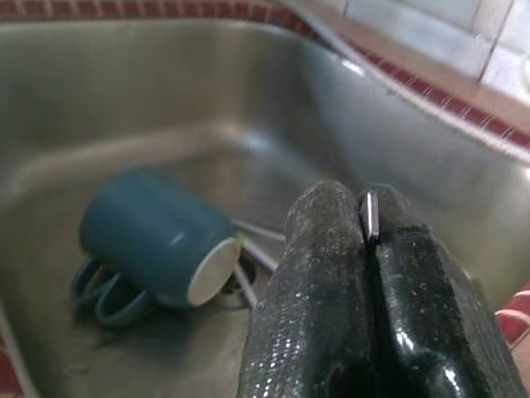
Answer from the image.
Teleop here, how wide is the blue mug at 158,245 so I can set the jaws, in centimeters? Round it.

11 cm

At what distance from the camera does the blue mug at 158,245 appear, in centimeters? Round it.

32 cm

